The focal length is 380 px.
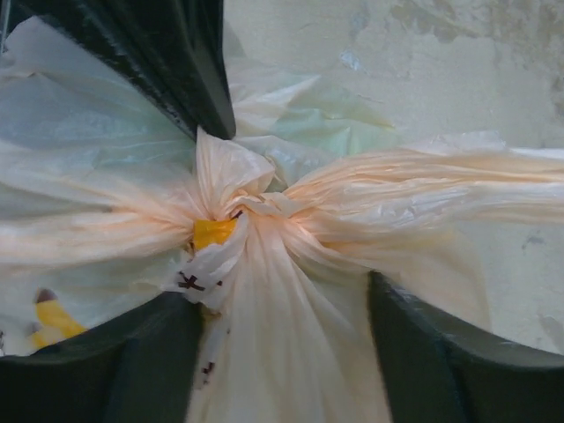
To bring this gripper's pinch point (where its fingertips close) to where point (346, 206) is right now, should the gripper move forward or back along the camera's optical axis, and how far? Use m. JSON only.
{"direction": "back", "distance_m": 0.021}

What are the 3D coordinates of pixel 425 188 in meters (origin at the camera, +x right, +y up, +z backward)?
(0.047, 0.008, -0.124)

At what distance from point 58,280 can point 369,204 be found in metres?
0.11

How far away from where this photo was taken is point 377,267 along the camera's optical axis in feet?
0.44

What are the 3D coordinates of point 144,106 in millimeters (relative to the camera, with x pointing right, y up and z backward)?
(-52, 40, -146)

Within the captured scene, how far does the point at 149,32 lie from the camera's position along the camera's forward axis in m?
0.09

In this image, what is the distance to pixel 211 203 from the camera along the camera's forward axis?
0.13m

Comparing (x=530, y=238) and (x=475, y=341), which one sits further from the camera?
(x=530, y=238)

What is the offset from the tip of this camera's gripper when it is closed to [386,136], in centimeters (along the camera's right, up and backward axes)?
(7.5, 8.4, -13.5)

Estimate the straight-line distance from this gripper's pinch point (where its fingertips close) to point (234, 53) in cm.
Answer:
22.4

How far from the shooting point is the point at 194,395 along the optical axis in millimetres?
123

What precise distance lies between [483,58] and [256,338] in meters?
0.30

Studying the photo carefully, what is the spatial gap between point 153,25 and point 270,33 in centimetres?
24.0

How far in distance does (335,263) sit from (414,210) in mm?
32

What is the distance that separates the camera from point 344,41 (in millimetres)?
308

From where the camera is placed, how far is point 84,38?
0.09 meters

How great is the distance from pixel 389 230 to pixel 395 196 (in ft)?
0.04

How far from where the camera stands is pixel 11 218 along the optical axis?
0.13 m

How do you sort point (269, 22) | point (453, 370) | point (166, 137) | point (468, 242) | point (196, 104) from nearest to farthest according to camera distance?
point (453, 370) < point (196, 104) < point (166, 137) < point (468, 242) < point (269, 22)

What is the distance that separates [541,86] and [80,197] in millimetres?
335

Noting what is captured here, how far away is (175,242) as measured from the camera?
0.421 feet

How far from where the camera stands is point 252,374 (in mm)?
124

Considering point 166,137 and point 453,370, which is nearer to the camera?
point 453,370

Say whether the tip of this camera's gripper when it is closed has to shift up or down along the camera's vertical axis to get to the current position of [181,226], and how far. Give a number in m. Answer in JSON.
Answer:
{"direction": "up", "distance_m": 0.023}

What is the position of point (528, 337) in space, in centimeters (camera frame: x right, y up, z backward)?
(16.6, -8.5, -24.9)

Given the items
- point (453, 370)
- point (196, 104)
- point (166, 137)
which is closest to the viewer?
point (453, 370)

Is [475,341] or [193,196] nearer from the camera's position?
[475,341]
